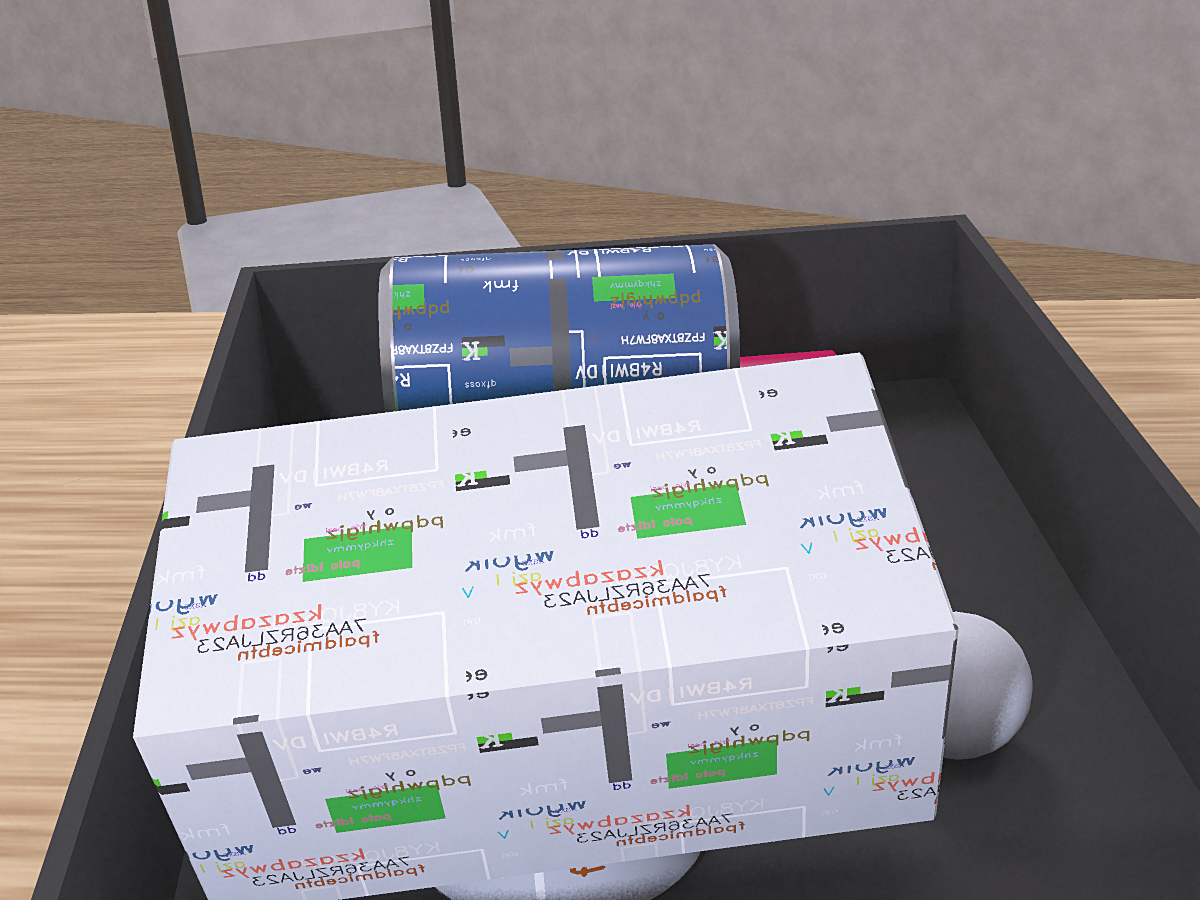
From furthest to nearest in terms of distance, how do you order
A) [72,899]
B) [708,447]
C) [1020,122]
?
[1020,122], [708,447], [72,899]

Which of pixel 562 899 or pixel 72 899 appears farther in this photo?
pixel 562 899

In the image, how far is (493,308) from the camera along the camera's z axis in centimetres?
53.8

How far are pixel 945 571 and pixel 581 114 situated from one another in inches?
126.61

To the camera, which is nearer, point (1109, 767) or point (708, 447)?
point (708, 447)

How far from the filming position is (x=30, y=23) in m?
4.38

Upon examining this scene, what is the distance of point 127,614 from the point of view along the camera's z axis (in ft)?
1.42

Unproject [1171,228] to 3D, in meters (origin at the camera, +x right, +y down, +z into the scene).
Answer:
(1.121, -0.434, 3.136)

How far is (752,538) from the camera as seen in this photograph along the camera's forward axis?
14.60 inches

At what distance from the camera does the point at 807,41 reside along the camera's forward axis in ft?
10.91

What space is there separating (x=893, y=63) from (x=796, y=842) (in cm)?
300.3

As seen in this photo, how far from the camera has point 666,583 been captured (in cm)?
36.3

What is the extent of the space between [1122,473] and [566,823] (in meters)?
0.22

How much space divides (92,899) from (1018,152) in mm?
3090

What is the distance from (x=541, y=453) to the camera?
0.40 metres

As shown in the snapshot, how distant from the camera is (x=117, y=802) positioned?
0.39 metres

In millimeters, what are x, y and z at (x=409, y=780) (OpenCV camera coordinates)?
(-43, 75, 363)

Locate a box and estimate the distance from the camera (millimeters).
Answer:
[543, 634], 355 millimeters
